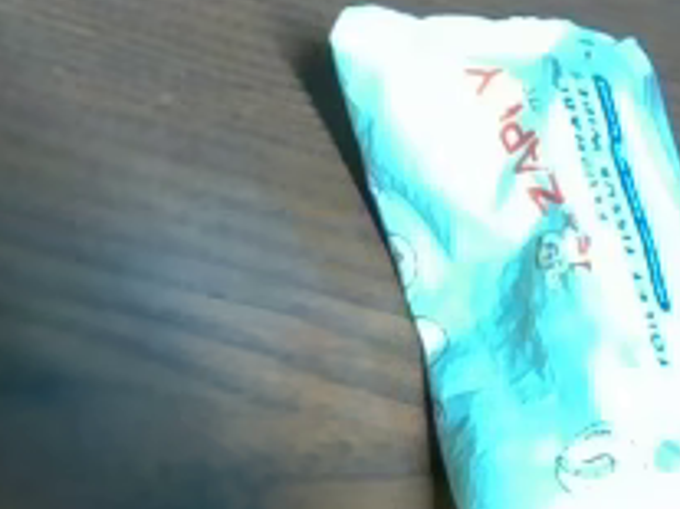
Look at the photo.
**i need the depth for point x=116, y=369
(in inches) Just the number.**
7.7

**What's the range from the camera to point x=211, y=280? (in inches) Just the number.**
8.4

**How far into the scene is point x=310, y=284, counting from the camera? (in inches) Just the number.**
8.7

